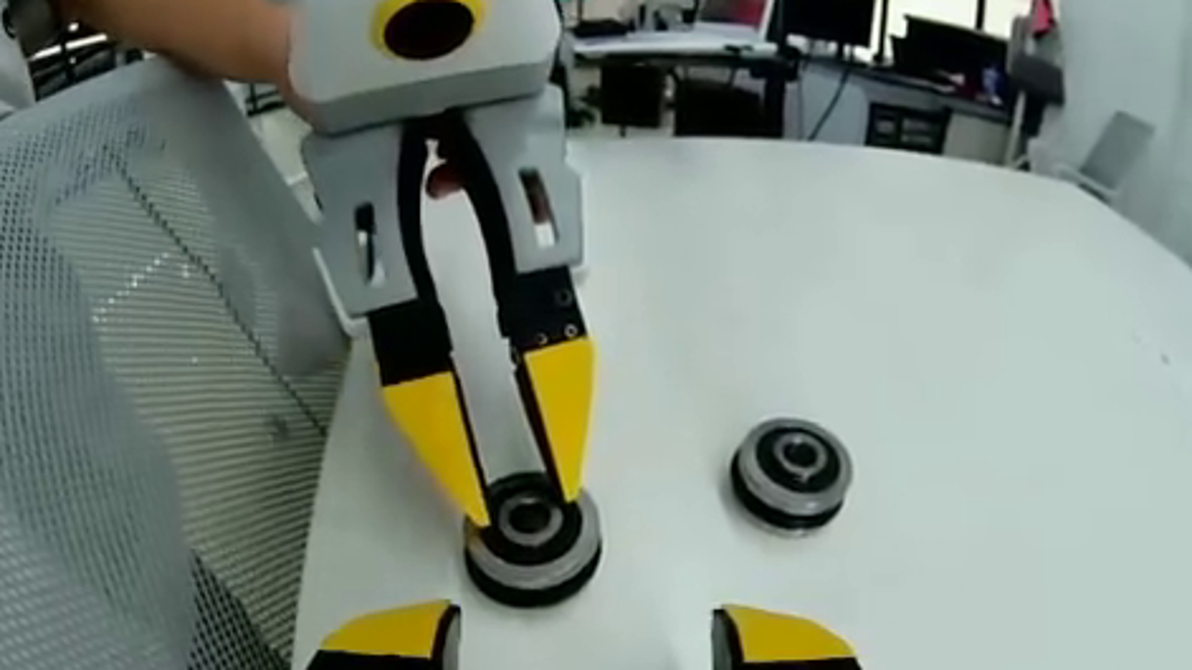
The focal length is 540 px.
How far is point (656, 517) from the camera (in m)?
0.176
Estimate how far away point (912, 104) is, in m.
1.570
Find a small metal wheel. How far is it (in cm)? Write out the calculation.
Pixel: (540, 547)
Edges: (466, 539), (601, 539)
Apparent span = 601 - 466 = 135 px
Actual span: about 4.0 cm
Depth = focal length * actual span / apparent span = 540 * 4.0 / 135 = 16.0 cm
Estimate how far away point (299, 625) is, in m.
0.137
